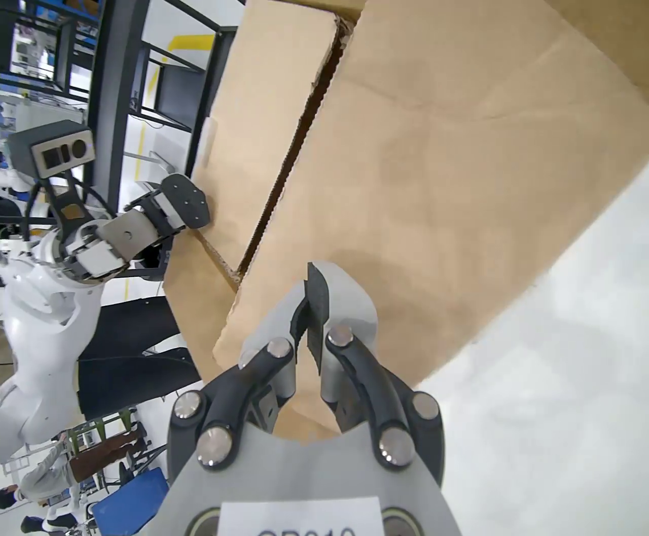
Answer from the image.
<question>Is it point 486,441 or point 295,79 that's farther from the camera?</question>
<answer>point 486,441</answer>
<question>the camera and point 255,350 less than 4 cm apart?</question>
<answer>no</answer>
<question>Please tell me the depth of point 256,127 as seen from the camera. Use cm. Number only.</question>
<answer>21.5</answer>
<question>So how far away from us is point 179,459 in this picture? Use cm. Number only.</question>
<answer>5.6</answer>
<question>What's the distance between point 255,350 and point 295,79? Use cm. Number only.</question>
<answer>19.6</answer>
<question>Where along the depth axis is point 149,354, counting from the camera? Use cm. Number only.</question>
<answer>81.5</answer>
